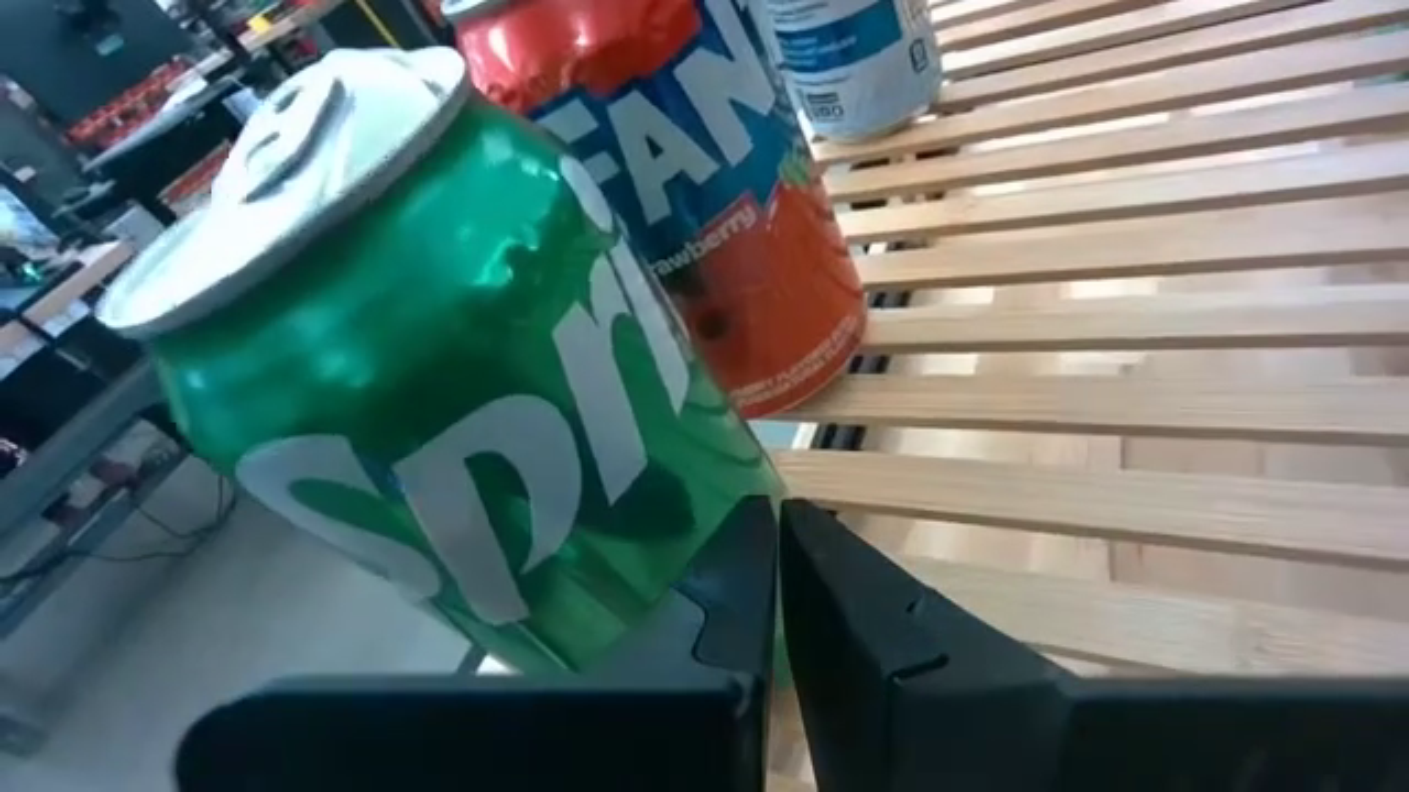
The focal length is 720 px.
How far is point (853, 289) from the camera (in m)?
0.19
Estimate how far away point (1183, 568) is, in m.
0.14
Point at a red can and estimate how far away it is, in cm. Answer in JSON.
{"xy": [643, 75], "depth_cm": 13.4}
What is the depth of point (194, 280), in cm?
8.2
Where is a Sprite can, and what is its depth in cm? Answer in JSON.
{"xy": [437, 381], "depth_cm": 8.4}
